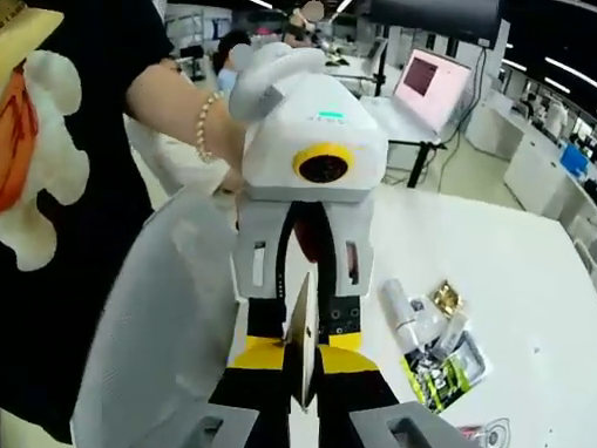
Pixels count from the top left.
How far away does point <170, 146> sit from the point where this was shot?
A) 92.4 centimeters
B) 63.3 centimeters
B) 63.3 centimeters
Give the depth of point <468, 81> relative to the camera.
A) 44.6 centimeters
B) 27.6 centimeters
A) 44.6 centimeters
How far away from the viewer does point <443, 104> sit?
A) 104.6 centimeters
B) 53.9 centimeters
B) 53.9 centimeters
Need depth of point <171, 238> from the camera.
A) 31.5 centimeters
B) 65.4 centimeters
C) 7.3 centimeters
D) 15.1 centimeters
A) 31.5 centimeters
